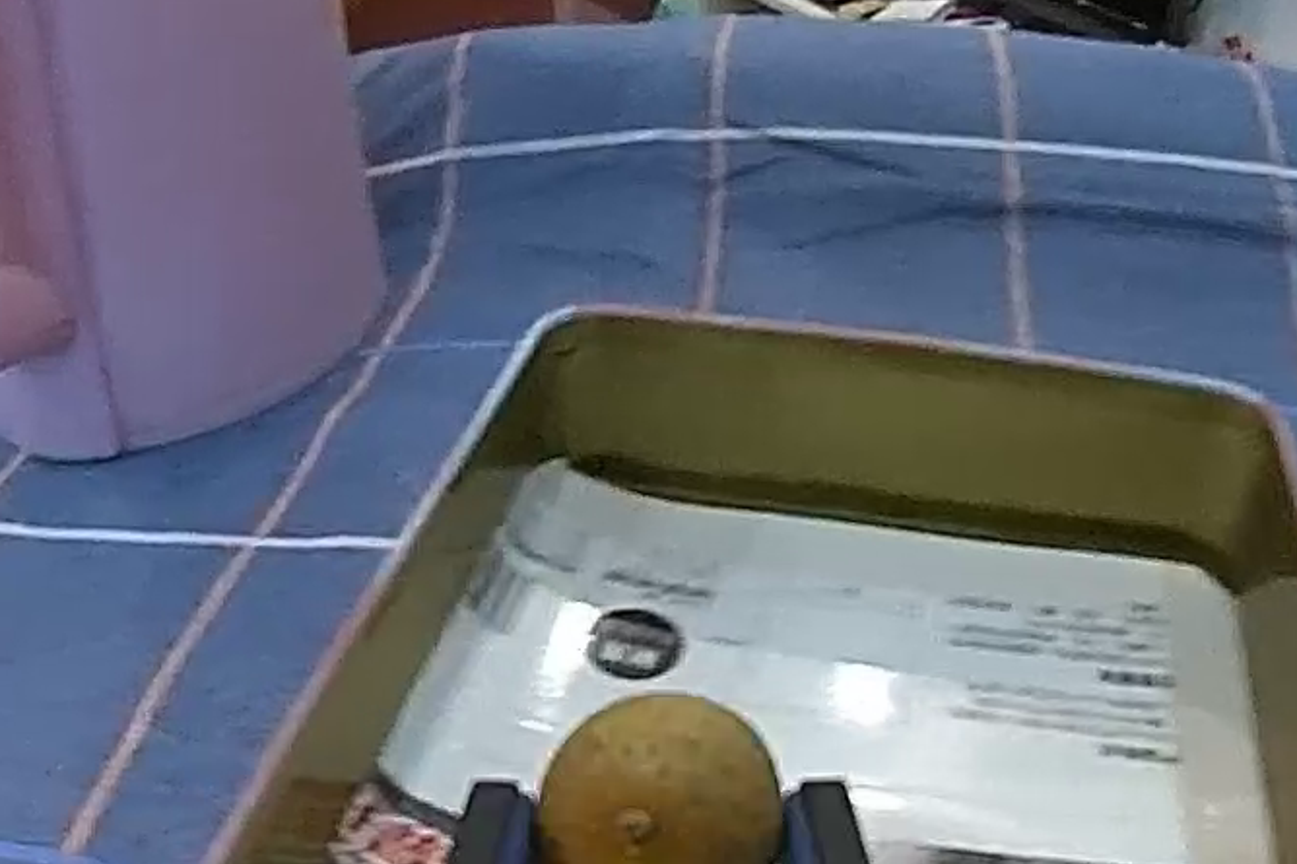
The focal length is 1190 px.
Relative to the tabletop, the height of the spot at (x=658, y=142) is 3.1 centimetres.
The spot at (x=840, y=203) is 2.0 centimetres above the tabletop.
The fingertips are 5.1 centimetres off the tabletop.
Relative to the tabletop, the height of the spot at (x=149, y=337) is 2.8 centimetres.
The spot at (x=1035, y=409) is 3.5 centimetres above the tabletop.
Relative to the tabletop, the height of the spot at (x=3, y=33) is 11.2 centimetres.
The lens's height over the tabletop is 15.9 centimetres.
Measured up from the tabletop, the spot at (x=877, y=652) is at 0.0 centimetres.
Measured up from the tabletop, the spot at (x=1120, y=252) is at 1.7 centimetres.
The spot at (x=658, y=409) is 2.4 centimetres above the tabletop.
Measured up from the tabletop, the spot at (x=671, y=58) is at 5.2 centimetres.
